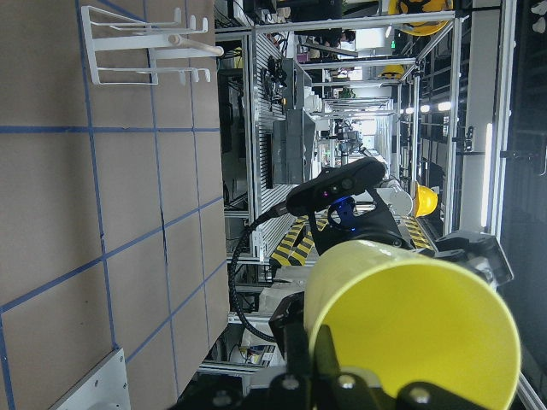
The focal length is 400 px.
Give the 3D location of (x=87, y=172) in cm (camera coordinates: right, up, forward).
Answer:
(-34.0, 5.8, 70.8)

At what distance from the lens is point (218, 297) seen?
4.639ft

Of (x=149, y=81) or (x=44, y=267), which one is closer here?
(x=44, y=267)

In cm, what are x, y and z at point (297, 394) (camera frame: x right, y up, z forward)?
(0.6, -5.2, 10.8)

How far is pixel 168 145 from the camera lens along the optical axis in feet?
3.338

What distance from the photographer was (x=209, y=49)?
0.808 meters

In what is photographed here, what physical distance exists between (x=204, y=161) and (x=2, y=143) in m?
0.742

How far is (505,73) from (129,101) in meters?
1.441

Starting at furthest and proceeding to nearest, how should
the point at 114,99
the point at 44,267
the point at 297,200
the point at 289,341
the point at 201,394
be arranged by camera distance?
the point at 114,99
the point at 44,267
the point at 297,200
the point at 289,341
the point at 201,394

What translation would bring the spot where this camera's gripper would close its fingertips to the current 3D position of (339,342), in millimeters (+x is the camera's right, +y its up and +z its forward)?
(20, -13, 44)

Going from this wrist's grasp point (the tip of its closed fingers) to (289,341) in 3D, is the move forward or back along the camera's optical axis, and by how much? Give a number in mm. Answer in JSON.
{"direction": "back", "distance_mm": 19}

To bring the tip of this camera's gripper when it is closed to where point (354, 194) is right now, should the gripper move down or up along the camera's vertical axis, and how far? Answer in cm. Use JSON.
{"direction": "up", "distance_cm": 6.7}

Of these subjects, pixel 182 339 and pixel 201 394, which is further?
pixel 182 339

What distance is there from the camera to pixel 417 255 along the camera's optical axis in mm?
150

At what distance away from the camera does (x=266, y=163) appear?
2.178m

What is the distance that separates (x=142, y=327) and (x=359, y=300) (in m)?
0.806

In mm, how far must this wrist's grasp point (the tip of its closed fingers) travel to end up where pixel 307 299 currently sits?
21

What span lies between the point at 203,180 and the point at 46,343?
0.714 m

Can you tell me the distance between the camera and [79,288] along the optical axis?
69.2 centimetres

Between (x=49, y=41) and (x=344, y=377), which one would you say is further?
(x=49, y=41)

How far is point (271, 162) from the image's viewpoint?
227.9 centimetres

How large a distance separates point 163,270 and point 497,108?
146.3 cm

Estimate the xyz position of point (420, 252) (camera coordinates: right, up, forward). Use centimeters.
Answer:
(9.4, -3.2, 26.1)

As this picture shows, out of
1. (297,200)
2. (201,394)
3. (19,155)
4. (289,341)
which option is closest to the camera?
(201,394)

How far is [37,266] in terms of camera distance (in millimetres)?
598

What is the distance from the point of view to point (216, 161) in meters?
1.372

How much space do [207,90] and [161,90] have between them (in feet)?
1.059
